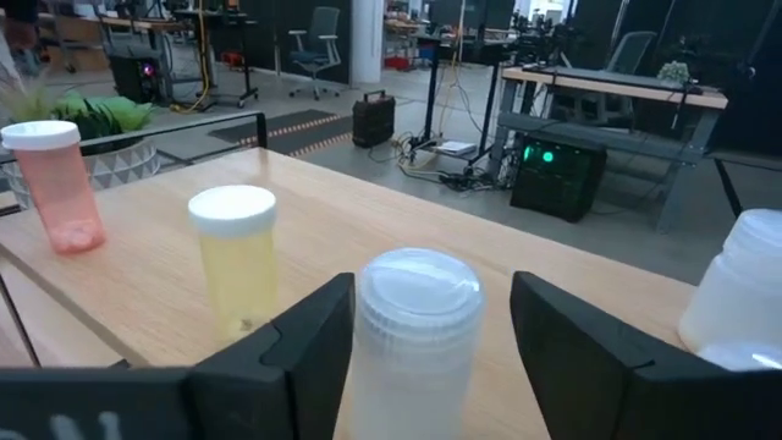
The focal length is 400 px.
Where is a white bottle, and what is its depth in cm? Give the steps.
Pixel: (419, 300)
Edge pixels: (355, 342), (474, 350)
Span in the image = √((474 − 355)² + (350 − 342)²) = 119 px
Real span ≈ 2.9 cm
Depth = focal length × real span ÷ span in the image = 400 × 2.9 ÷ 119 = 9.7 cm
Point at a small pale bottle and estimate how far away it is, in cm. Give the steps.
Pixel: (232, 209)
Edge pixels: (204, 269), (274, 252)
Span in the image = √((274 − 204)² + (269 − 252)²) = 72 px
Real span ≈ 2.4 cm
Depth = focal length × real span ÷ span in the image = 400 × 2.4 ÷ 72 = 13.3 cm
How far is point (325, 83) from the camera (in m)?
5.314
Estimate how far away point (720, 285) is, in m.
0.151
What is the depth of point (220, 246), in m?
0.127
